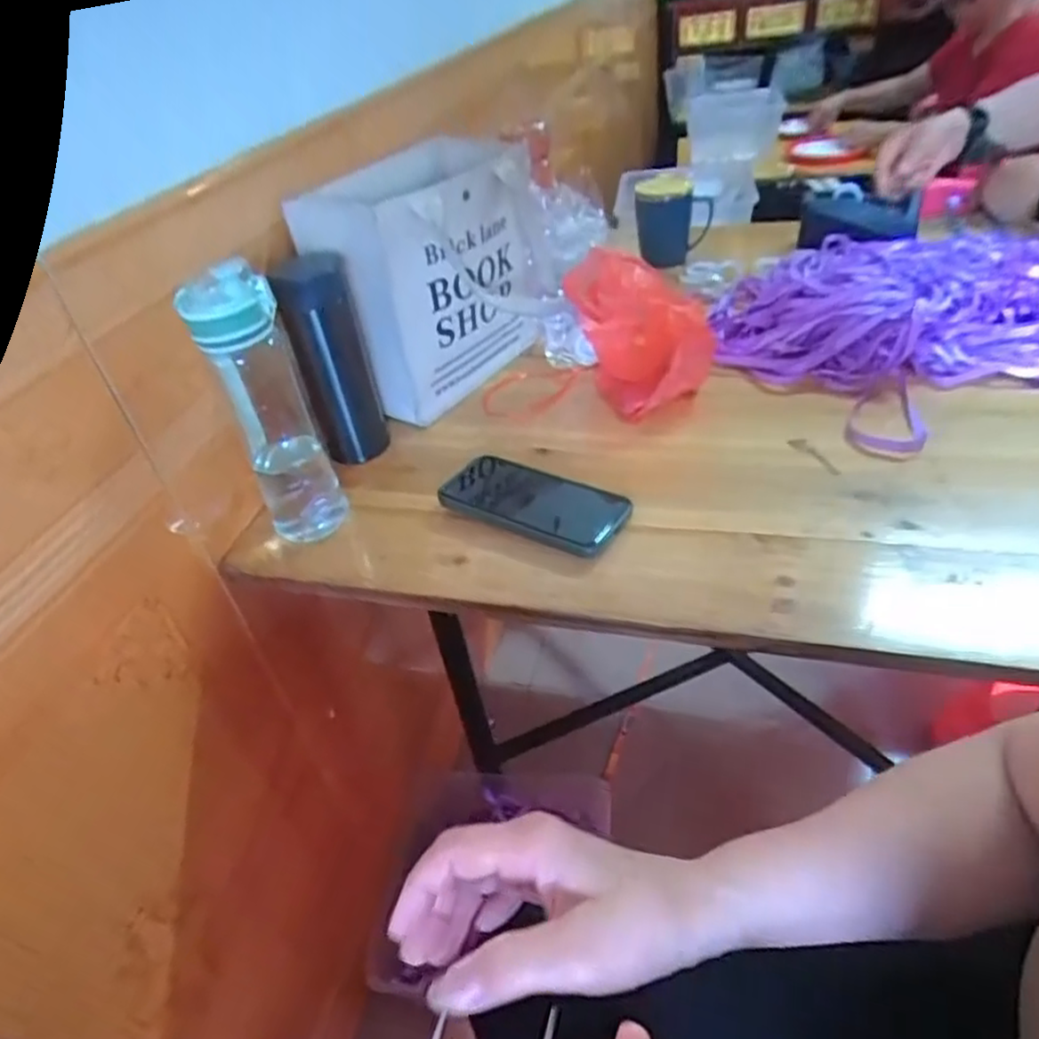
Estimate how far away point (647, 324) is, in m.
0.661
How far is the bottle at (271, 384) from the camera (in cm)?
58.4
